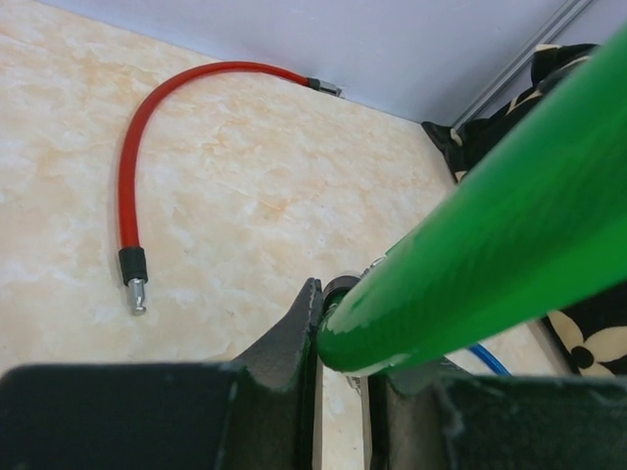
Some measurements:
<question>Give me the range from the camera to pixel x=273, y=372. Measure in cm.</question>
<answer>7 centimeters</answer>
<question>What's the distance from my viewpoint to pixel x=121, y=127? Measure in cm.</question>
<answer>40 centimeters</answer>
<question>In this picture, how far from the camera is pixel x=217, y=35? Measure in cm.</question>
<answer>58 centimeters</answer>
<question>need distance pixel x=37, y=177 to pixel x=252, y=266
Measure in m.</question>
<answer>0.17 meters</answer>
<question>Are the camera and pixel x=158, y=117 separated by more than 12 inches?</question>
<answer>yep</answer>
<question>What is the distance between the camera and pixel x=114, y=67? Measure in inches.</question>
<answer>18 inches</answer>
